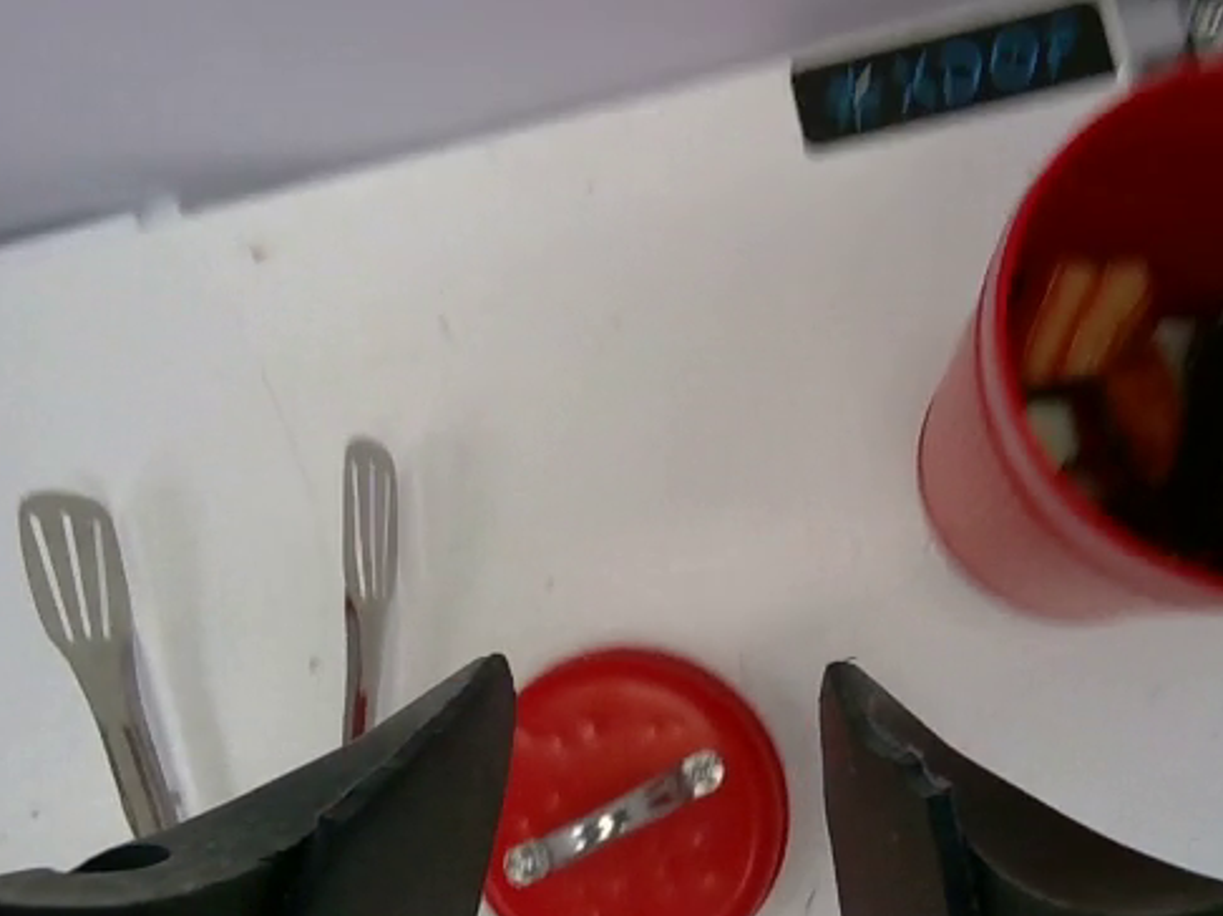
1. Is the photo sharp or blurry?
Somewhat blurry
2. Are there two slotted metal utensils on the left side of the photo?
Yes, there are two.
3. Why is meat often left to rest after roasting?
Resting helps the meat hold on to its juices when it is cut.
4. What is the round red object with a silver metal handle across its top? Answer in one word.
Lid
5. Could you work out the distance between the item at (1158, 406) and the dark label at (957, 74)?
About 15.3 centimetres, straight-line.
